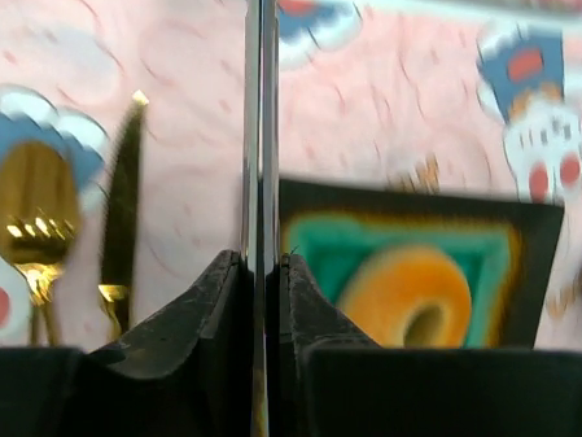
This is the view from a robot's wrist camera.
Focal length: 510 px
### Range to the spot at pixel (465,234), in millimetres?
323 mm

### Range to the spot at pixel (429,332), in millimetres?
303 mm

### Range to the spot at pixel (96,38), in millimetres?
253 mm

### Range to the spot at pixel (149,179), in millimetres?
276 mm

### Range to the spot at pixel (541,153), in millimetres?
344 mm

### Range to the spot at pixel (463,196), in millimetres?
307 mm

